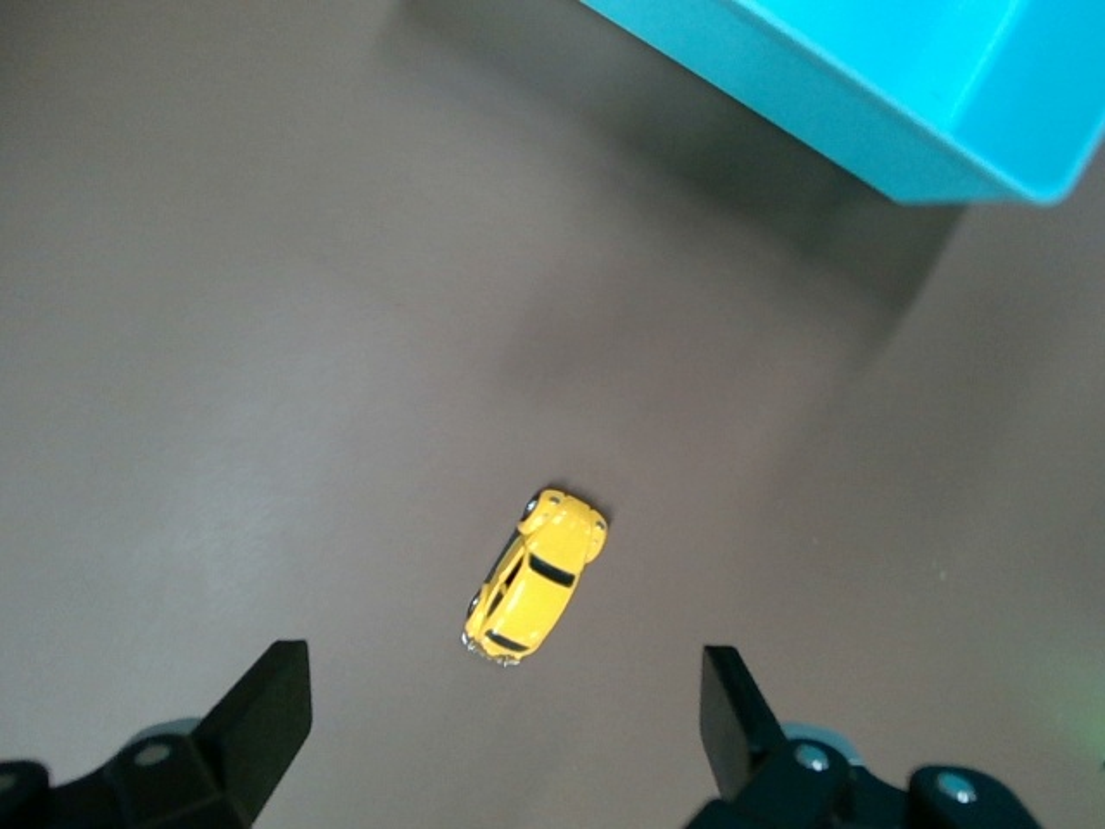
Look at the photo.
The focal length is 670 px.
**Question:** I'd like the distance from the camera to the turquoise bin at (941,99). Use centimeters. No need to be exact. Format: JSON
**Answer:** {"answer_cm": 38}

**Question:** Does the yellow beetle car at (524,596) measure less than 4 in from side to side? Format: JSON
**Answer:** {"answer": true}

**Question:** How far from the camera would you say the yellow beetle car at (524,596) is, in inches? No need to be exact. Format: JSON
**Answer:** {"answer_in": 15}

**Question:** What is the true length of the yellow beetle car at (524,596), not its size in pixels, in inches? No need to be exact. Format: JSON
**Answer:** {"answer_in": 4}

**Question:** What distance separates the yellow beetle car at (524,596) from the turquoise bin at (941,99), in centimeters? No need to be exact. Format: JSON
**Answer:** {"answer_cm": 37}

